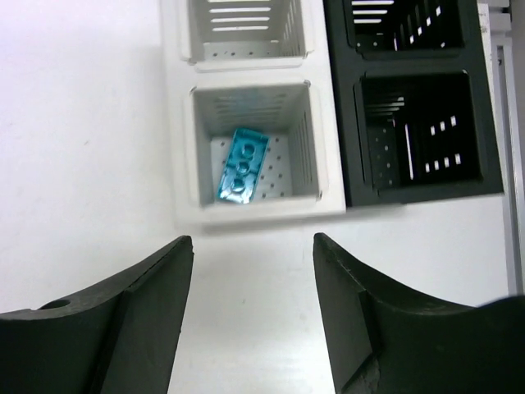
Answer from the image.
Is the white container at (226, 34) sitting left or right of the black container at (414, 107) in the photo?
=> left
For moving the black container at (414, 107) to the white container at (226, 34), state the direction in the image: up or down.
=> up
